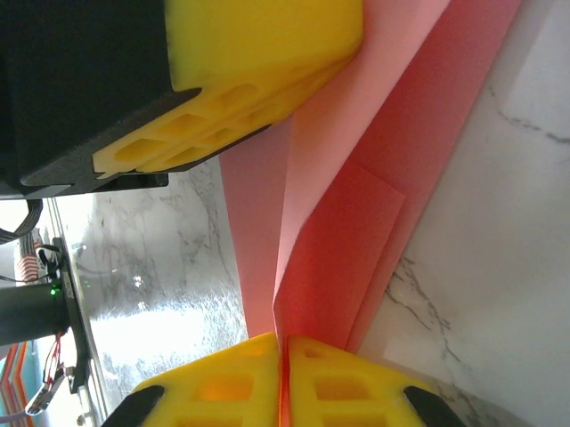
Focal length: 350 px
Query: Pixel (313, 108) is it farther from camera than pixel (481, 128)? Yes or no?
Result: Yes
Query: Quick one: pixel (487, 409) or pixel (200, 210), which is farther out from the camera? Reply in plain English.
Result: In this photo, of pixel (200, 210) and pixel (487, 409), the more distant one is pixel (200, 210).
Query: how far away is pixel (487, 409) from pixel (313, 108)
Give it in millimeters. Reply in plain English.
Result: The distance separating pixel (313, 108) and pixel (487, 409) is roughly 73 millimetres.
Query: In this photo, does pixel (321, 72) lie less than 140 millimetres from the point the shot was taken from? Yes or no?
Result: Yes
Query: Please tell me the depth of pixel (230, 100) as seen from the camera. Give it in millimeters. Reply in plain English.
Result: The z-distance from the camera to pixel (230, 100) is 69 millimetres.
